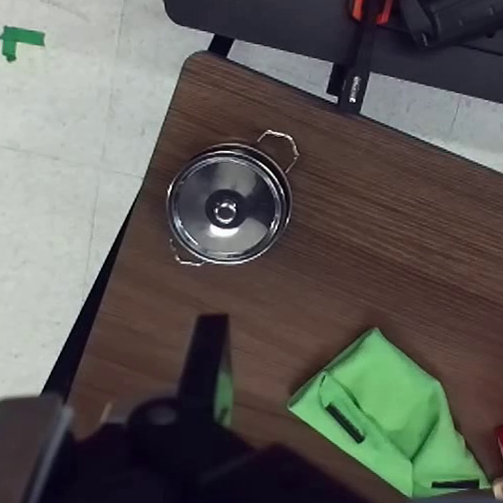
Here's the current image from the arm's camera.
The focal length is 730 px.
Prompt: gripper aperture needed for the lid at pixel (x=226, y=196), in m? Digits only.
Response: 0.094

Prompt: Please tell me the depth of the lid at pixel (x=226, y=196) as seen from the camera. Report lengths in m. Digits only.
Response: 0.577

